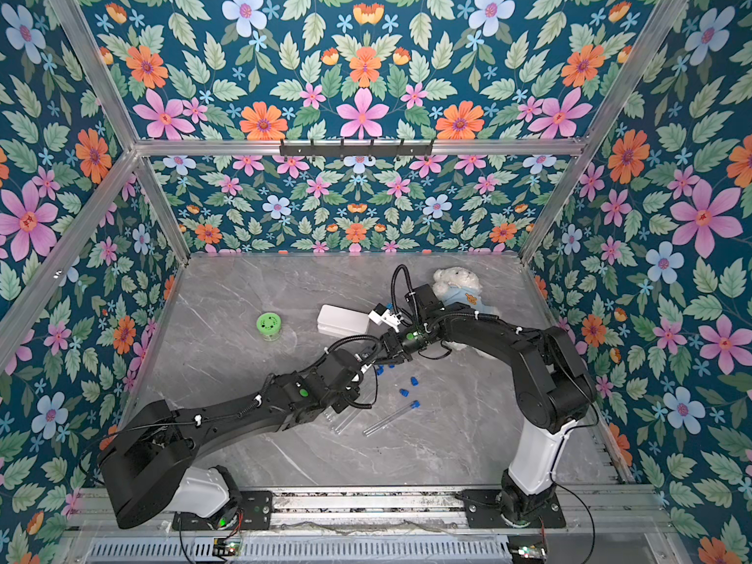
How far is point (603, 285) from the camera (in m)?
0.923
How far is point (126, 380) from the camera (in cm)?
95.8
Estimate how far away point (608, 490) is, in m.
0.788
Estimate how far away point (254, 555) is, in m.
0.709
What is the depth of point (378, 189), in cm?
107.2
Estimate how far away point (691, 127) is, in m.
0.687
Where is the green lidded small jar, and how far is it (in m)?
(268, 324), 0.993 m
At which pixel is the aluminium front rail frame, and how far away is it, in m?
(657, 514), 0.759 m
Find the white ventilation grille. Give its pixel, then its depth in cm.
(379, 549), 71.4 cm
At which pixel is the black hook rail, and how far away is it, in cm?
(342, 148), 93.8 cm
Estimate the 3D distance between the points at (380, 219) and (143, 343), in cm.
80.8
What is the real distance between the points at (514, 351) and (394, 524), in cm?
47.5
